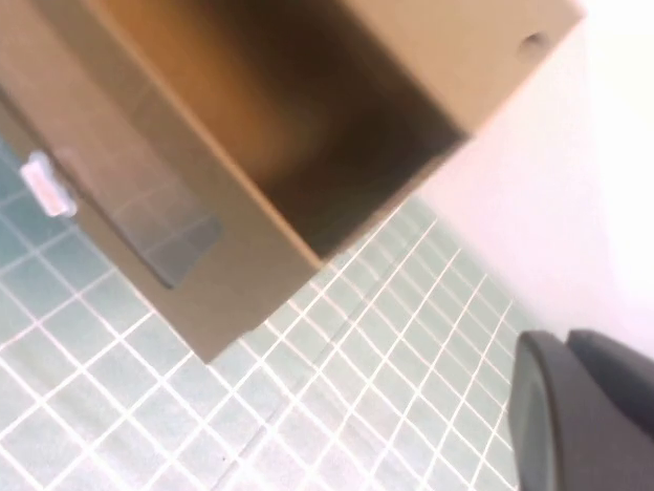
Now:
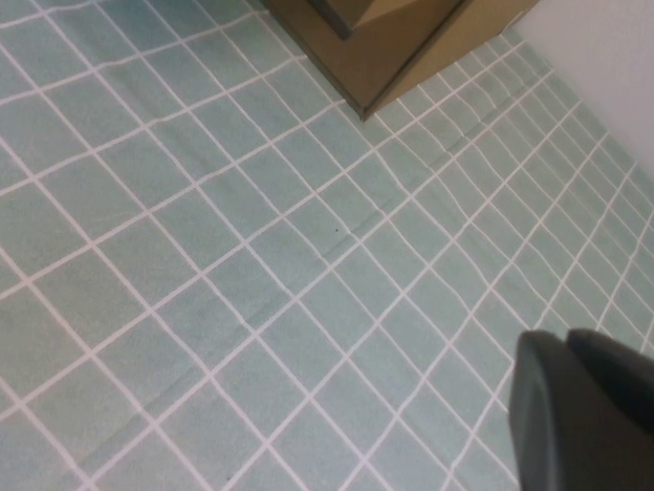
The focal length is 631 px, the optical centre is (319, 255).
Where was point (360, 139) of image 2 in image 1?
[247, 352]
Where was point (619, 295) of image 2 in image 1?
[491, 450]
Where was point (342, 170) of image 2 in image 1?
[230, 390]
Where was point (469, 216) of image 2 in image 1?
[350, 405]
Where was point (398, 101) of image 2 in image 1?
[288, 301]
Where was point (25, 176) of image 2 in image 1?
out of view
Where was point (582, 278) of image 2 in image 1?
[456, 442]
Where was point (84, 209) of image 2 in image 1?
out of view
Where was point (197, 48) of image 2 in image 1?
[92, 299]
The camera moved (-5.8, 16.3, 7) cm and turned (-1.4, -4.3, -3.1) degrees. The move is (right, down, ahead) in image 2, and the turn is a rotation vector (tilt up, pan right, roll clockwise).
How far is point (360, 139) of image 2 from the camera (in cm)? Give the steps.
In image 1: (247, 352)
Lens distortion: small
Corrected for the turn = (247, 352) rotated by (1.4, 4.3, 3.1) degrees = (290, 333)
Parallax in y = 333 - 139 = 194 px
Pixels from centre = 333 - 255 = 78 px
Depth = (focal length * move down - pixels from centre * move ahead) / parallax = (631 * 16.3 - 78 * 7) / 194 = (10285.3 - 546) / 194 = 9739.3 / 194 = 50.2 cm
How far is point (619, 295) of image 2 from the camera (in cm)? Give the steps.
In image 1: (491, 450)
Lens distortion: small
Corrected for the turn = (491, 450) rotated by (1.4, 4.3, 3.1) degrees = (531, 448)
Parallax in y = 448 - 295 = 153 px
Pixels from centre = 448 - 255 = 193 px
Depth = (focal length * move down - pixels from centre * move ahead) / parallax = (631 * 16.3 - 193 * 7) / 153 = (10285.3 - 1351) / 153 = 8934.3 / 153 = 58.4 cm
